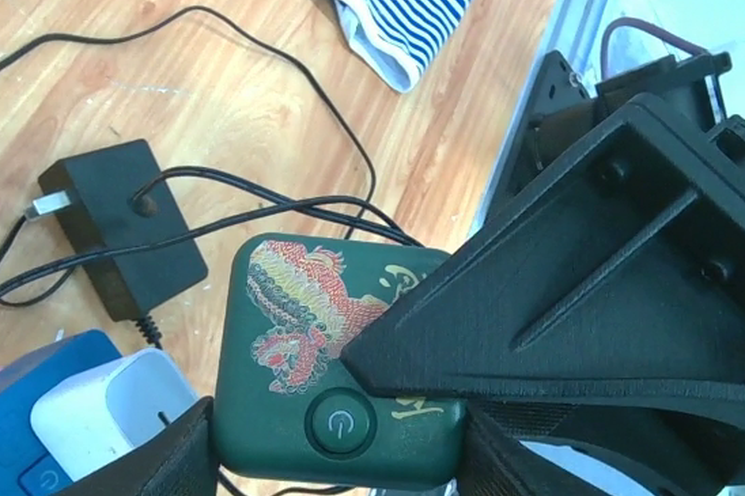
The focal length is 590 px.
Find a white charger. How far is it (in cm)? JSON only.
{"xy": [114, 405], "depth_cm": 15.6}
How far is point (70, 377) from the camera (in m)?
0.191
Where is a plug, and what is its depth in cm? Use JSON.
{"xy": [90, 182], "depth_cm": 24.9}
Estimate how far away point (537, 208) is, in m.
0.128
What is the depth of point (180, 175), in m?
0.304
